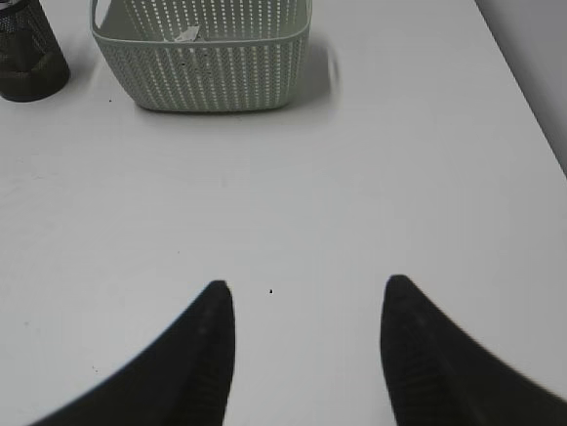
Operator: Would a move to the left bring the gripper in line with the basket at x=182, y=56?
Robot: Yes
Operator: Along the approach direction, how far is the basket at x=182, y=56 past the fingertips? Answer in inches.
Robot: 14.0in or so.
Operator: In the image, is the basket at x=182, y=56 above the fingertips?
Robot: Yes.
